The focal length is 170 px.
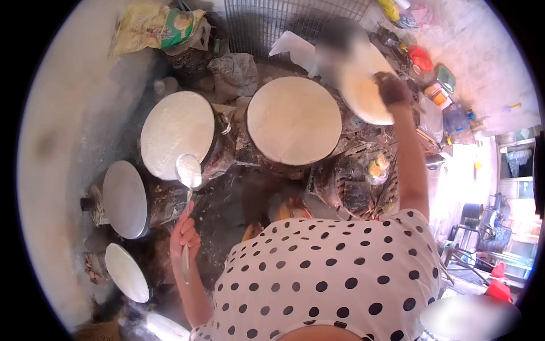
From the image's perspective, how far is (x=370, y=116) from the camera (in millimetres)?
677

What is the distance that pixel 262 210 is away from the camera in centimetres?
148.5

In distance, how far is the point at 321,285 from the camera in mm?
201

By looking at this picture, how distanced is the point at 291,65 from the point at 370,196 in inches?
56.13

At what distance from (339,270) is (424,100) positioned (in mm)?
1407

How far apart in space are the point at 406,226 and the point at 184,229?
1.539 ft

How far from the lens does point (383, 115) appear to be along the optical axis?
0.636 m

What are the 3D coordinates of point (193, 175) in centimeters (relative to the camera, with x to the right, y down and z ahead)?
(-25.6, 0.2, 45.4)

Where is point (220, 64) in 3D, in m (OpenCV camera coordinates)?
(-0.546, -0.984, 1.253)

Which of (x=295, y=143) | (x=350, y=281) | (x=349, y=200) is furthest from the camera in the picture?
(x=349, y=200)

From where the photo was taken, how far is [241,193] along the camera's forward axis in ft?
4.924

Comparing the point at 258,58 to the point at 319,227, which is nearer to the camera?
the point at 319,227

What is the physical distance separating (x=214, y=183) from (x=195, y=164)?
3.730ft

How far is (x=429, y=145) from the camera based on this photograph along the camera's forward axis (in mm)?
1002

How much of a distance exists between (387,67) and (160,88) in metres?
1.592

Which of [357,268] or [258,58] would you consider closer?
[357,268]

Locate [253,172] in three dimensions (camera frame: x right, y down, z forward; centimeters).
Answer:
(-25.2, -2.2, 151.8)

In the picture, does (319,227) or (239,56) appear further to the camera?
(239,56)

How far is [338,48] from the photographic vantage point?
2.120ft

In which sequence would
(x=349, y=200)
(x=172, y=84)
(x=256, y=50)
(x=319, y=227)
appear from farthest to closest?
(x=256, y=50) > (x=172, y=84) > (x=349, y=200) > (x=319, y=227)

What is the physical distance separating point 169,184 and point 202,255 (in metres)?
0.956

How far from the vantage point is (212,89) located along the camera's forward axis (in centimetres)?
144.9

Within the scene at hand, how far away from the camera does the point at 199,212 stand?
1.492 metres
